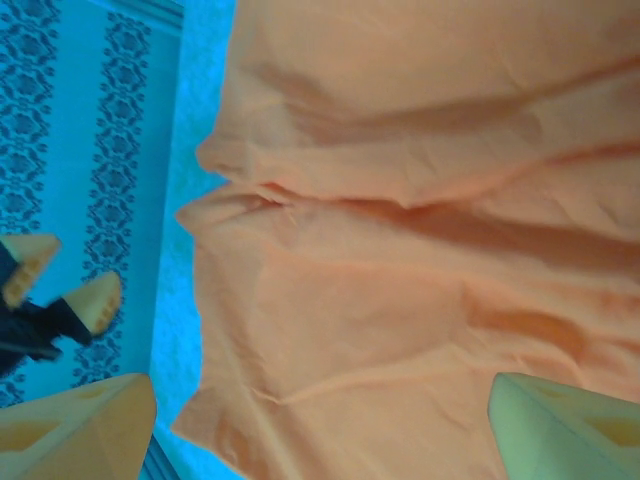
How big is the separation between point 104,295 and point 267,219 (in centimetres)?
20.9

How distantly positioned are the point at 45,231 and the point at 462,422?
2.162ft

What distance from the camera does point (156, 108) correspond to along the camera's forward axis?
0.70m

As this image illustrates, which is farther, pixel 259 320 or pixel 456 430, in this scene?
pixel 259 320

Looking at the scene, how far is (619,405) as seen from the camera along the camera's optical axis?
73mm

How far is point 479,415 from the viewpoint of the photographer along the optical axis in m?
0.20

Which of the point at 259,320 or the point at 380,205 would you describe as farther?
the point at 259,320

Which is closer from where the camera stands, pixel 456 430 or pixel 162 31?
pixel 456 430

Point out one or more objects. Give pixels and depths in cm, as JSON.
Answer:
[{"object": "orange shorts", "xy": [400, 251], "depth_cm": 22.9}]

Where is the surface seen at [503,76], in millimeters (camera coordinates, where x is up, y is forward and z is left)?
(86, 200, -94)

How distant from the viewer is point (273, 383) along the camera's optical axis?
35.1cm

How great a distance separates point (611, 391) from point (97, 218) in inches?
27.79

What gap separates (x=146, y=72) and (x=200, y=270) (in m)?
0.41

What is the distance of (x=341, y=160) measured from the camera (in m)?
0.25

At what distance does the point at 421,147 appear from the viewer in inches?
8.22

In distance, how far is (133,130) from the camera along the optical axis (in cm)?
68.0

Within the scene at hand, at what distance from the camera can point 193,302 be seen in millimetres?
519

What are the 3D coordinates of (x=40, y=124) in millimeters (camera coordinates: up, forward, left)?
(185, 600, 432)
